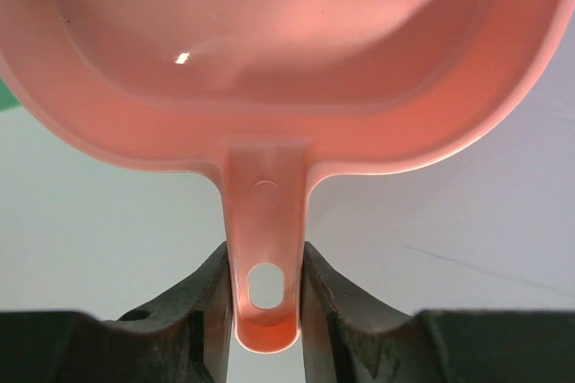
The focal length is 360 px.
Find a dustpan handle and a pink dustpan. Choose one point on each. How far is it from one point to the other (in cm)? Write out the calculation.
Dustpan handle: pixel (265, 190), depth: about 10.6 cm
Pink dustpan: pixel (270, 96), depth: about 12.0 cm
Gap in the image plane: about 3.2 cm
Depth gap = 12.0 - 10.6 = 1.4 cm
Distance = sqrt(gap in the image plane^2 + depth gap^2) = sqrt(3.2^2 + 1.4^2) = 3.5 cm
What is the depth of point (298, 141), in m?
0.104
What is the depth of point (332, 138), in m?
0.107
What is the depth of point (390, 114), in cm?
11.1
